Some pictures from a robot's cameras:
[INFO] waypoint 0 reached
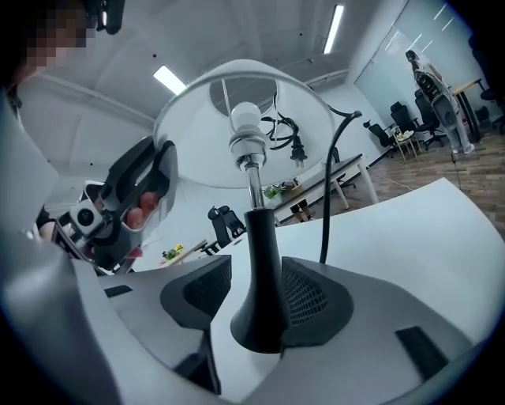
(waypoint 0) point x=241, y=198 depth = 10.9 ft
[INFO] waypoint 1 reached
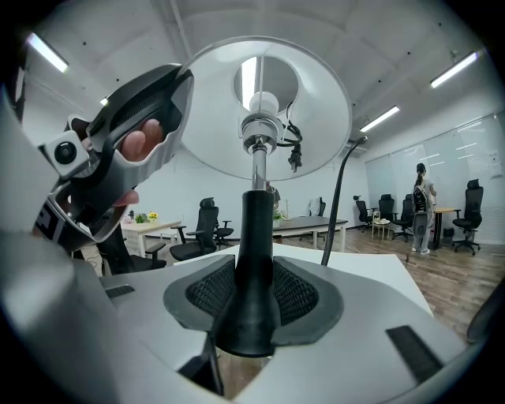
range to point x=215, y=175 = 11.1 ft
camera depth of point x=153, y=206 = 10.4 ft
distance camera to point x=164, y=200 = 10.5 ft
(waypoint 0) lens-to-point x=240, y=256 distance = 1.5 ft
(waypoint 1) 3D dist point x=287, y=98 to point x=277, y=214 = 10.9 ft
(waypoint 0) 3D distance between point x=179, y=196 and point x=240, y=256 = 13.8 ft
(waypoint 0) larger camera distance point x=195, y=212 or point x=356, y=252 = Point x=195, y=212
